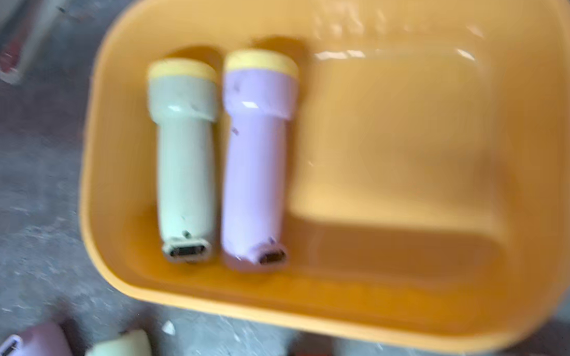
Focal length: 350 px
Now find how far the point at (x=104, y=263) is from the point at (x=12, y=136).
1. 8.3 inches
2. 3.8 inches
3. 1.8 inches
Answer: 1
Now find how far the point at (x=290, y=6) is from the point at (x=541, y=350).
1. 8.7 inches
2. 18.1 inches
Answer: 1
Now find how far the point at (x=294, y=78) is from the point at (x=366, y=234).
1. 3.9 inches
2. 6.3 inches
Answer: 1
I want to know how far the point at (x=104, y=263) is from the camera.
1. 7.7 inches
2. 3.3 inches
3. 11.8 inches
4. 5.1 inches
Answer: 1
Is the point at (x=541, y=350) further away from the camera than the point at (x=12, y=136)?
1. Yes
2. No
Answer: 2
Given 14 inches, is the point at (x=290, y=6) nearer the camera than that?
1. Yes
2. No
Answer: 1
